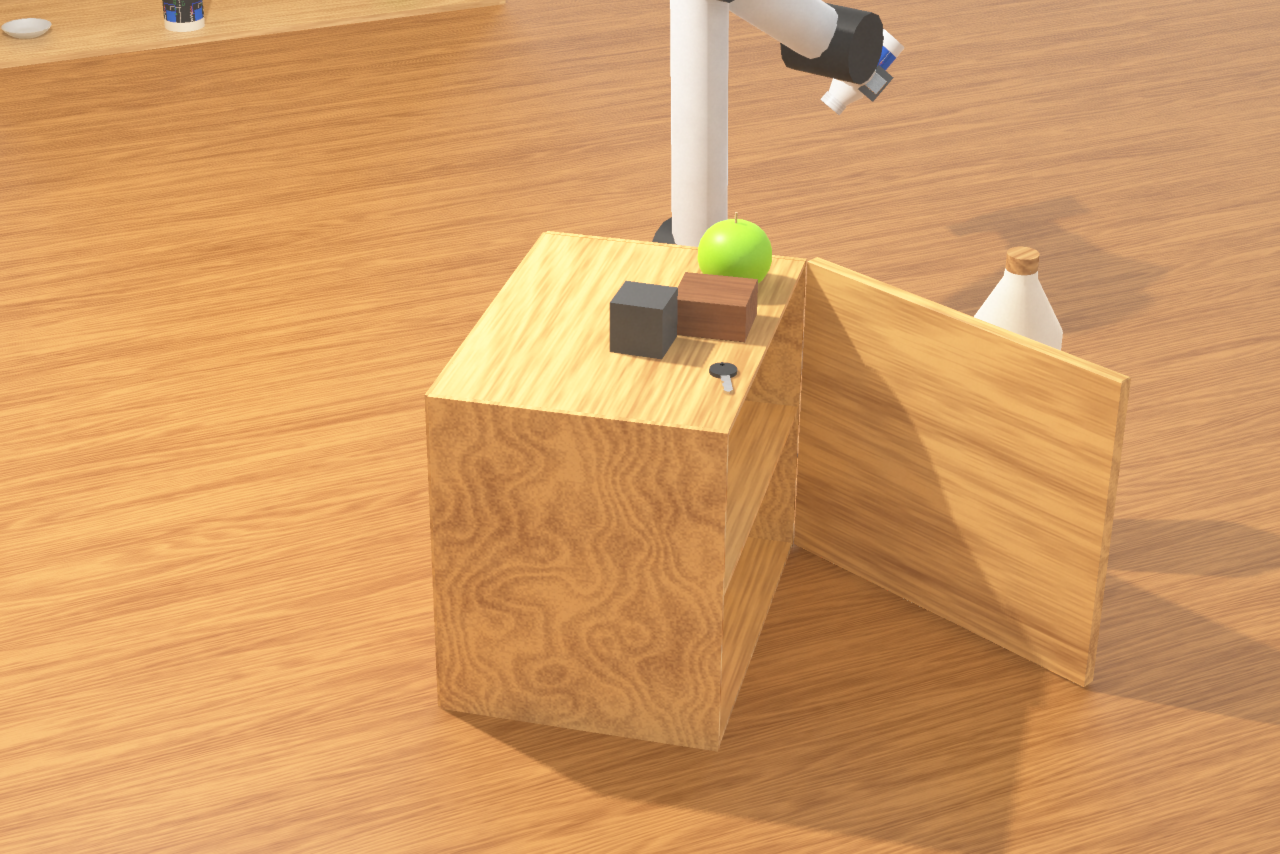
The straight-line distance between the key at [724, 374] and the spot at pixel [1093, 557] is 0.37 m.
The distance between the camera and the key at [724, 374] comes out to 1.84 m.
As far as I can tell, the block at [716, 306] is 1.90 m from the camera.
